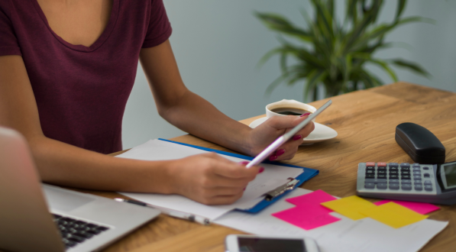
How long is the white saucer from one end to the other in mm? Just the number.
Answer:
171
